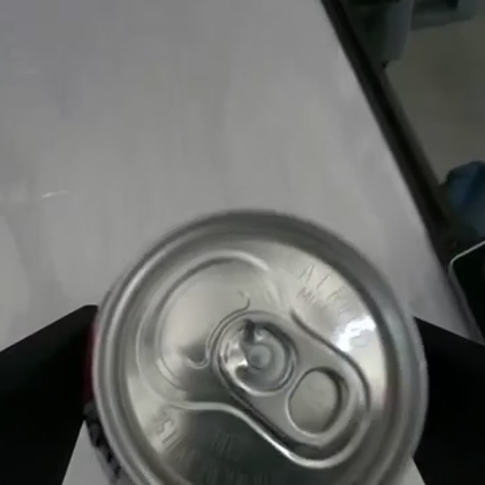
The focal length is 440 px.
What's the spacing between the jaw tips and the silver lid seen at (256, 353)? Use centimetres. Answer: 3.7
